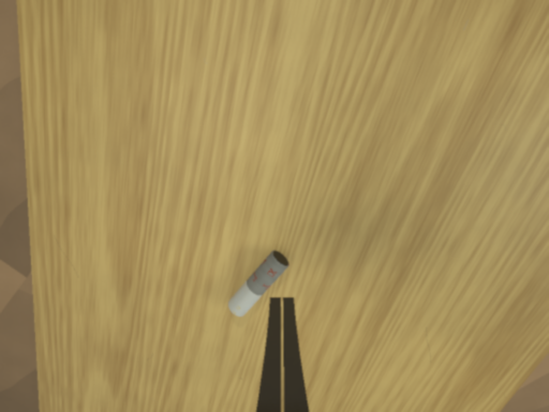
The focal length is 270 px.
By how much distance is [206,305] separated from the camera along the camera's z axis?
0.194 m

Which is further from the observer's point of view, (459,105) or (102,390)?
(102,390)

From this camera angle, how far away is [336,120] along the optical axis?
14.8 centimetres

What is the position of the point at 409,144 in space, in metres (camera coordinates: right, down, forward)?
(0.076, -0.035, 0.151)

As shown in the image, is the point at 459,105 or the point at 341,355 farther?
the point at 341,355

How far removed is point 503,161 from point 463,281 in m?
0.081

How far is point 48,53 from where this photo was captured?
14.3 centimetres

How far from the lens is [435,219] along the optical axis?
6.49 inches

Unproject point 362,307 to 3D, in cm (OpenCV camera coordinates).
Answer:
(6.3, 7.2, 18.9)

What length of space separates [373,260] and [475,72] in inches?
4.63

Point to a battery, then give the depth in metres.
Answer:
(258, 283), 0.169 metres

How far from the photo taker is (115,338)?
20.8cm

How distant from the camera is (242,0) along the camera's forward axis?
0.131m

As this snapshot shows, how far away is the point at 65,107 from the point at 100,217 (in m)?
0.067

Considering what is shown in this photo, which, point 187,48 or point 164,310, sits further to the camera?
point 164,310

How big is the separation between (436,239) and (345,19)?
13.7 centimetres

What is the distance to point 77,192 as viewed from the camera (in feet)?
0.553

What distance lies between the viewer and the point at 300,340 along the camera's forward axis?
0.660 feet
